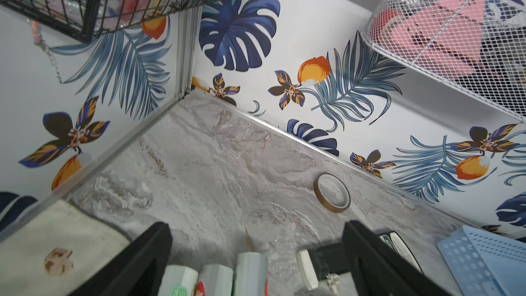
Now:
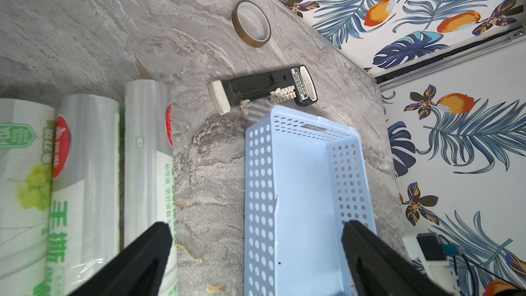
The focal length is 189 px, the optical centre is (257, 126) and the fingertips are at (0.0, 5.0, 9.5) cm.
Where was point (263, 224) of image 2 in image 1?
out of view
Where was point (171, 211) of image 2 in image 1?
out of view
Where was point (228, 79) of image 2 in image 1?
[315, 249]
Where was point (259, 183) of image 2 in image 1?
out of view
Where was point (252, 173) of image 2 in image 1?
out of view
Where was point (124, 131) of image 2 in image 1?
out of view
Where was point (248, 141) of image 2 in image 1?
out of view
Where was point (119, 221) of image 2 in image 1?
out of view
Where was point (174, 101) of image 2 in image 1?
[268, 270]
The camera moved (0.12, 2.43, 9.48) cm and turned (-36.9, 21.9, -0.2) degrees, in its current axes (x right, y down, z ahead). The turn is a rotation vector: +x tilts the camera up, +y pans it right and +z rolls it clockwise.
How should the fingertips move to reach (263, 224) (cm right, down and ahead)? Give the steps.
In image 1: out of view, so can't triangulate
Depth ≈ 25.8 cm
Right of the camera ≈ 0.7 cm
Down from the camera ≈ 12.5 cm
Offset = (right, down, depth) − fingertips = (0.7, 12.5, 25.8) − (0.0, 5.0, 9.5) = (0.7, 7.5, 16.3) cm
Between the fingers? no
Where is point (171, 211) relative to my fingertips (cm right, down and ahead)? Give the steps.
In image 1: out of view, so can't triangulate
Depth ≈ 20.3 cm
Right of the camera ≈ -9.2 cm
Down from the camera ≈ 8.5 cm
Offset = (right, down, depth) − fingertips = (-9.2, 8.5, 20.3) − (0.0, 5.0, 9.5) = (-9.2, 3.5, 10.8) cm
Between the fingers? no
